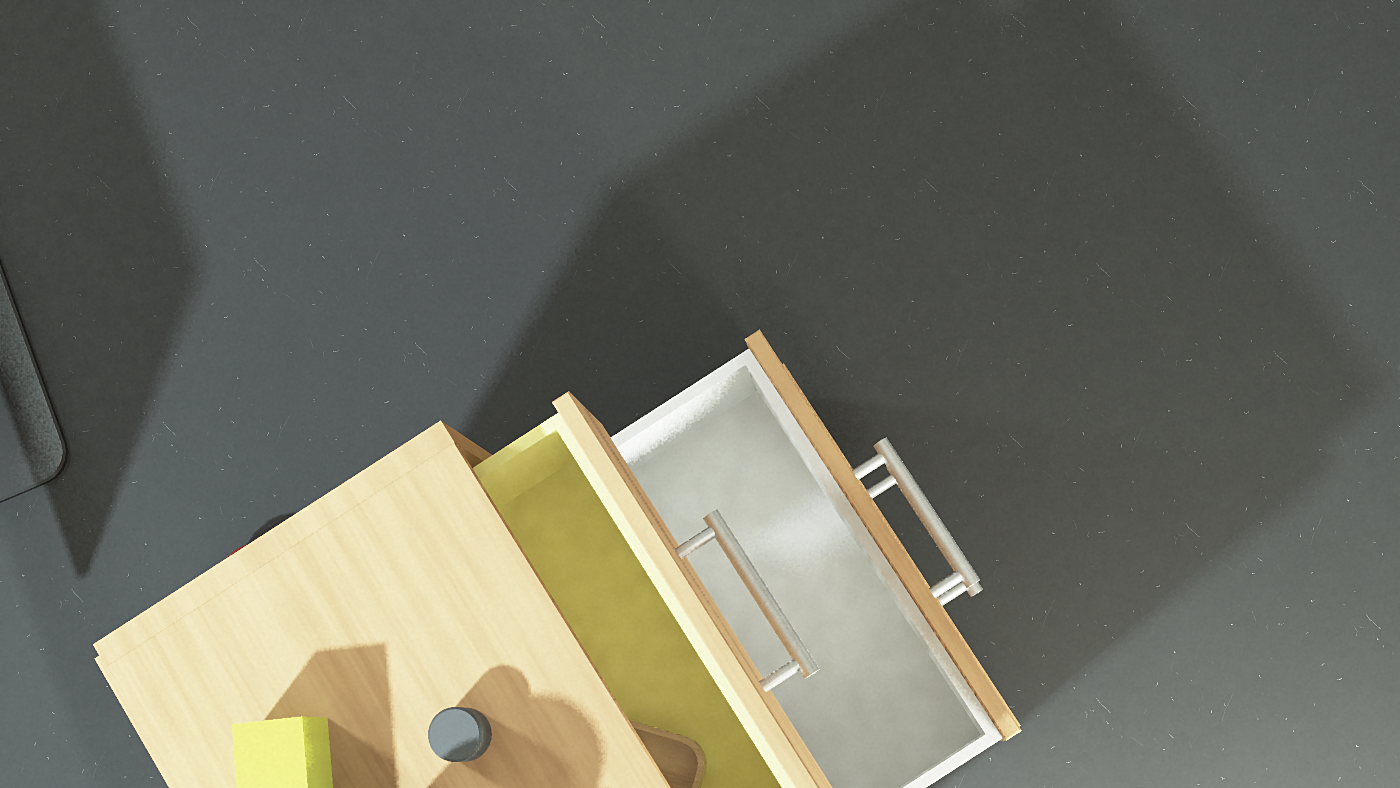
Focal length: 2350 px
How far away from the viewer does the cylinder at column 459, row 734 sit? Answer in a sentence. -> The camera is 1.33 metres from the cylinder at column 459, row 734.
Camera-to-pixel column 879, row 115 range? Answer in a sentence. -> It's roughly 1.93 metres from the lens.
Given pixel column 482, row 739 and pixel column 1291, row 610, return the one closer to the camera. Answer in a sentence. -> Pixel column 482, row 739 sits closer.
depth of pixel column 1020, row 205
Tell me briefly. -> 1.91 metres from the camera.
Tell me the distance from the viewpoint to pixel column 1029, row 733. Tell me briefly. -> Around 1.85 metres.
